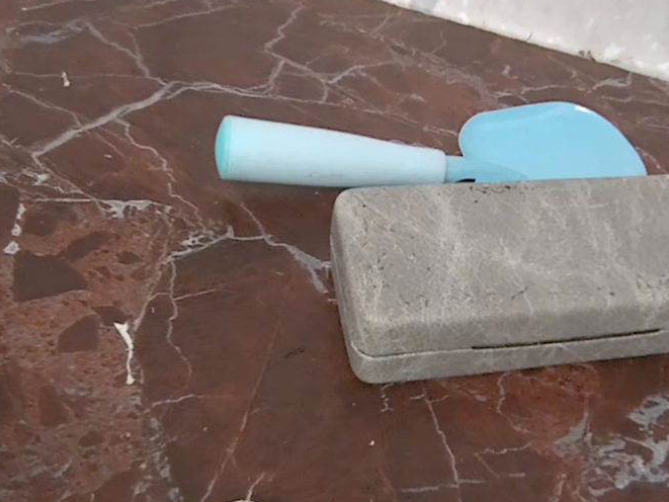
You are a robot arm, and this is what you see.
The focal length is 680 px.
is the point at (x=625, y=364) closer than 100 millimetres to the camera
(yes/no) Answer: no
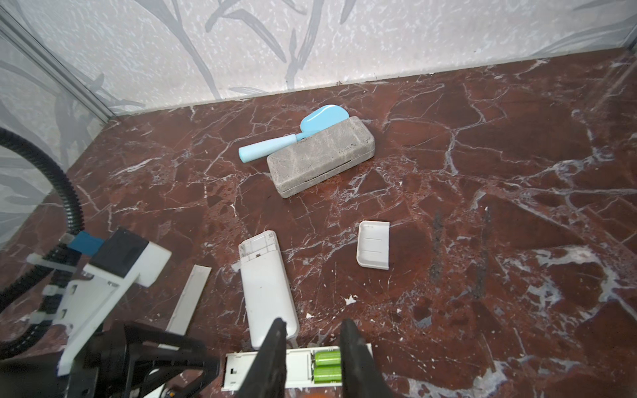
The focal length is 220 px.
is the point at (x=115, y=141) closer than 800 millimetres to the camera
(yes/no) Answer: yes
